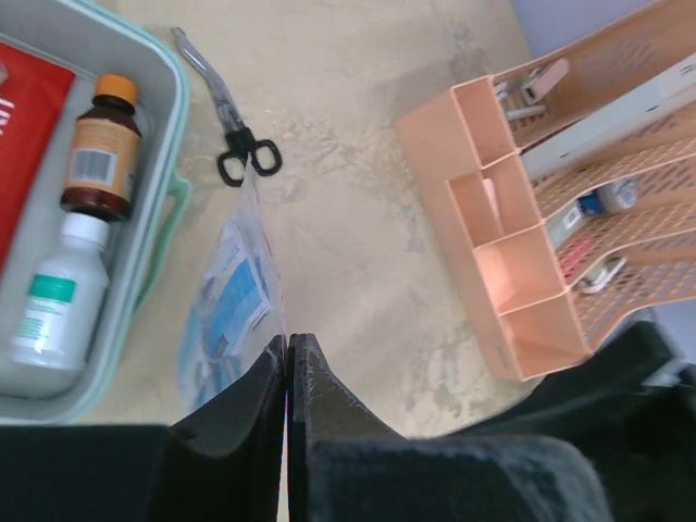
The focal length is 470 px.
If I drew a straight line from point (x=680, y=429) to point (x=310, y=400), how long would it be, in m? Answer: 0.189
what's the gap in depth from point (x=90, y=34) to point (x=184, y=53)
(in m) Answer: 0.099
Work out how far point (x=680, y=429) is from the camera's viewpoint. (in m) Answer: 0.203
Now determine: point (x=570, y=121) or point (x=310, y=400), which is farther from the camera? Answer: point (x=570, y=121)
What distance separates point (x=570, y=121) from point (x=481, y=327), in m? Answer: 0.336
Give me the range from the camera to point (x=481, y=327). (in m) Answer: 0.547
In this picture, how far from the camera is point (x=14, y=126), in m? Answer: 0.294
